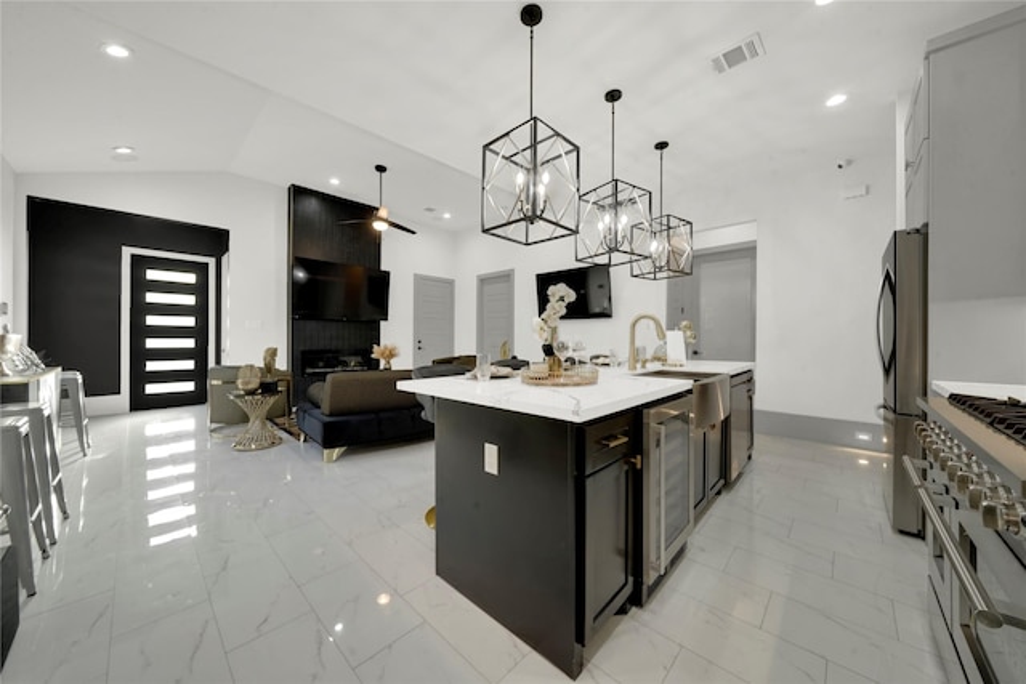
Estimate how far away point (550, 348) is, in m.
1.831
